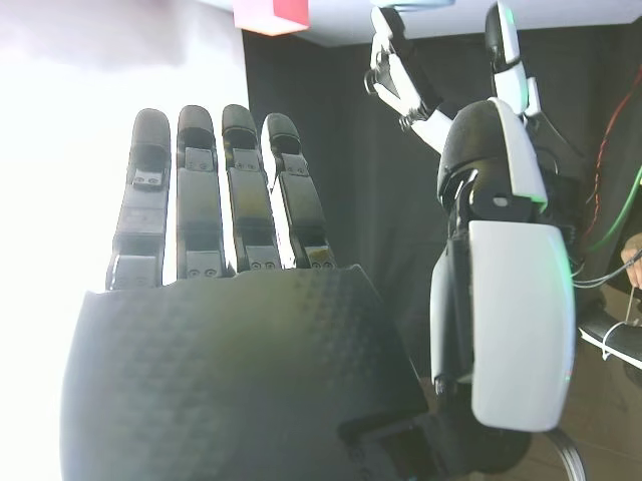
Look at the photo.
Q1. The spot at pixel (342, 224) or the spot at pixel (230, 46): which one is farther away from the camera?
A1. The farther one is the spot at pixel (342, 224).

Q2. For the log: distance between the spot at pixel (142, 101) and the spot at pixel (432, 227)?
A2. It's about 72.7 cm.

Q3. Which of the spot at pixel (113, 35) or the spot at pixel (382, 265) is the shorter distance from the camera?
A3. It's the spot at pixel (113, 35).

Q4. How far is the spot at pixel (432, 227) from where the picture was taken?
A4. Its depth is about 87.3 cm.

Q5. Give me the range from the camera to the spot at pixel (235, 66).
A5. Close to 47.2 cm.

